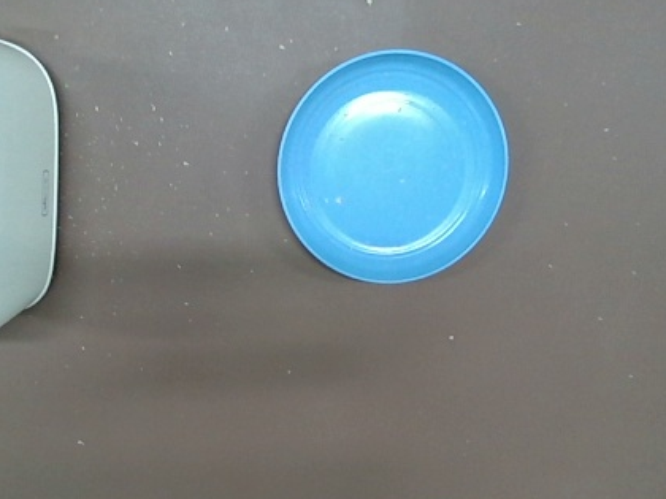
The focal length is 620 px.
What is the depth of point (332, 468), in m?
0.63
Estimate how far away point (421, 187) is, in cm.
54.7
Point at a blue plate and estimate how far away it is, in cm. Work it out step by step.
Position in the image: (394, 151)
Edges: (392, 51), (392, 282)
Size in the image = 282 - 51 = 231 px
Physical size ≈ 19.7 cm
Distance from the camera = focal length * physical size / size in the image = 620 * 19.7 / 231 = 52.9 cm
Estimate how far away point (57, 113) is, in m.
0.52
